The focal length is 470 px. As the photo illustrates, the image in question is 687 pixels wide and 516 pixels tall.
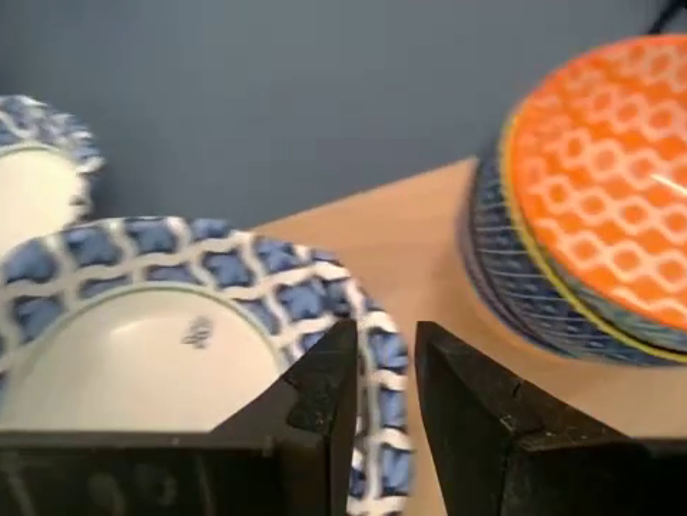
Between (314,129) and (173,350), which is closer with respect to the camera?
(173,350)

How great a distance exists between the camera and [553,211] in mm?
198

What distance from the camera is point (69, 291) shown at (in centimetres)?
22.0

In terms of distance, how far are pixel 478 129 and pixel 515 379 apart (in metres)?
0.329

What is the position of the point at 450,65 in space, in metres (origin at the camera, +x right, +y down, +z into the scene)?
(0.090, -0.163, 0.394)

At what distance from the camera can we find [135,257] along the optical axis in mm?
231

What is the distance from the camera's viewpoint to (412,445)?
0.252 m

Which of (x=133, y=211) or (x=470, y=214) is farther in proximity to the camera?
(x=133, y=211)

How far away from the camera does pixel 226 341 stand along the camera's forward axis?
245mm

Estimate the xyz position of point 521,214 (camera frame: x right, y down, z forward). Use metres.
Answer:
(0.060, -0.015, 0.155)

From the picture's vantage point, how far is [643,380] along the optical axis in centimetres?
24.8

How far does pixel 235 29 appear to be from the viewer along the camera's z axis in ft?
1.389

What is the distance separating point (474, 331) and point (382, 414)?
0.283 feet

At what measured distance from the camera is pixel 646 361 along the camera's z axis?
0.154 metres

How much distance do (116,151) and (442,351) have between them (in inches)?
14.78

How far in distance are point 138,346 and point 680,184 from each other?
0.263 metres

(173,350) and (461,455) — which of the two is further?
(173,350)

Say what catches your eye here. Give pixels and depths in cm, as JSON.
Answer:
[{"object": "orange bowl", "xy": [647, 194], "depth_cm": 19.8}]
